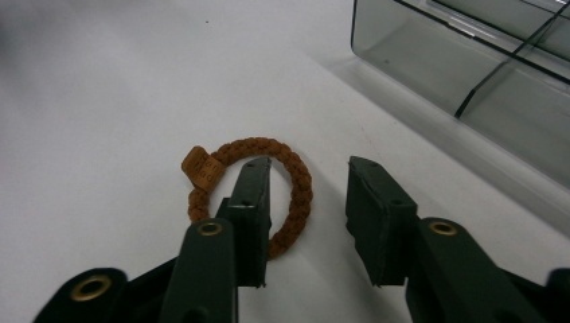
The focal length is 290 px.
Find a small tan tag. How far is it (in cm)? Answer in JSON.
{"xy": [202, 168], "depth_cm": 12.7}
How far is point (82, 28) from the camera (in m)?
0.20
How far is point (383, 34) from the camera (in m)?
0.15
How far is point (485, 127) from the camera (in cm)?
12.3
